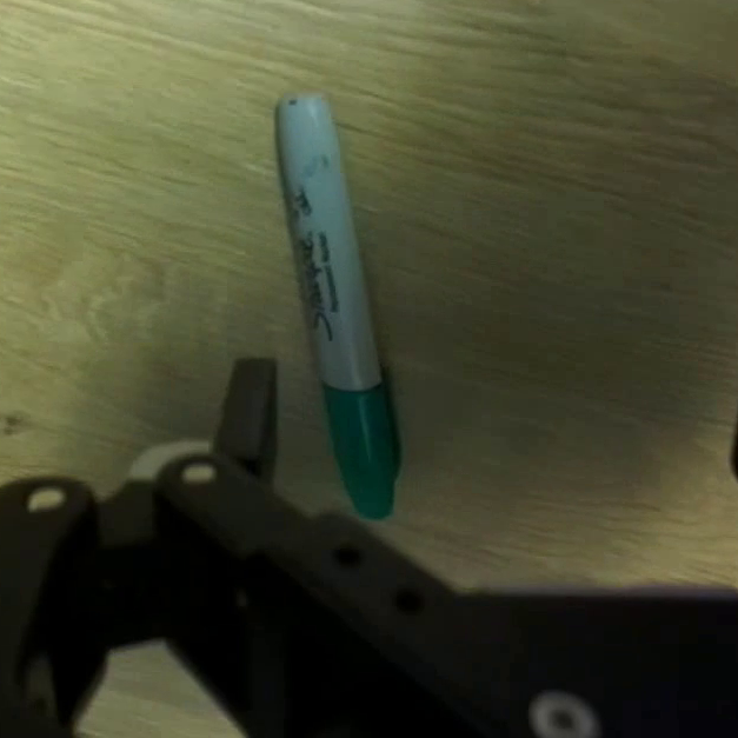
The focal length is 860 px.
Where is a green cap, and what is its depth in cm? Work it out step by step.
Pixel: (363, 450)
Edges: (335, 455), (396, 445)
Apparent size = sqrt((396 - 335)^2 + (455 - 445)^2) = 62 px
Physical size ≈ 2.0 cm
Depth = focal length * physical size / apparent size = 860 * 2.0 / 62 = 27.7 cm
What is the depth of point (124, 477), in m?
0.29
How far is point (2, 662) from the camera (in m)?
0.08
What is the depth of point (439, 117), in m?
0.24
